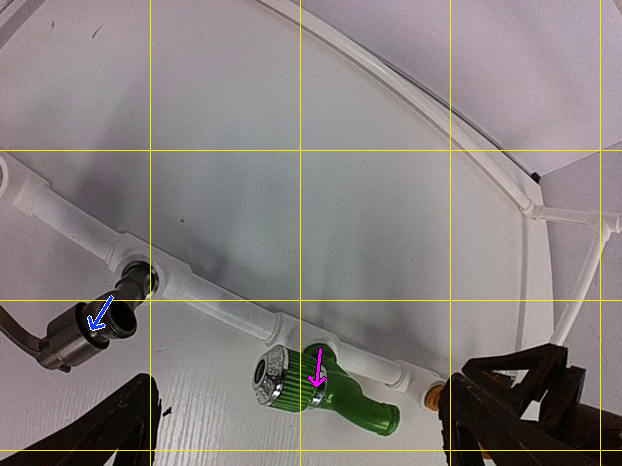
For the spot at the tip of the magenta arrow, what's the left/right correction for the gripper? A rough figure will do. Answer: right 7 mm
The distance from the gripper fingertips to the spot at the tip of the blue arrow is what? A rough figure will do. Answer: about 104 mm
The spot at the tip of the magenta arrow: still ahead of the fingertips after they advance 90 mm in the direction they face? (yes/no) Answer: no
